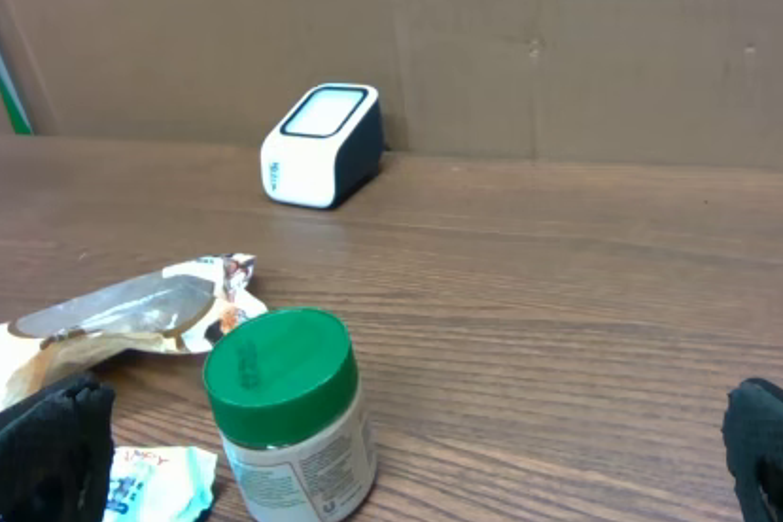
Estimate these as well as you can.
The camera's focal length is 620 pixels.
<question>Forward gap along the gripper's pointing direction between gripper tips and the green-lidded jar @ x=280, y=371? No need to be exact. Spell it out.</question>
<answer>one hundred thirty-four millimetres</answer>
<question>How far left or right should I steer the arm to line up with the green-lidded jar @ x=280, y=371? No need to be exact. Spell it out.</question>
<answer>sixty-six millimetres left</answer>
